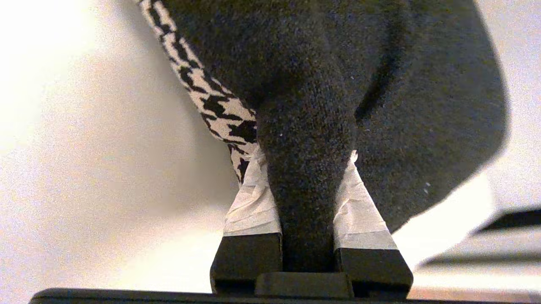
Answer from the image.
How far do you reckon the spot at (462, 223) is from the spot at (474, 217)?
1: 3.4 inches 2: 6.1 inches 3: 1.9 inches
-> 3: 1.9 inches
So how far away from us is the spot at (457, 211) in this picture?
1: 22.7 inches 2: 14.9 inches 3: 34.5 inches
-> 2: 14.9 inches
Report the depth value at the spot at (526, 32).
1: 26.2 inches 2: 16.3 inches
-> 2: 16.3 inches
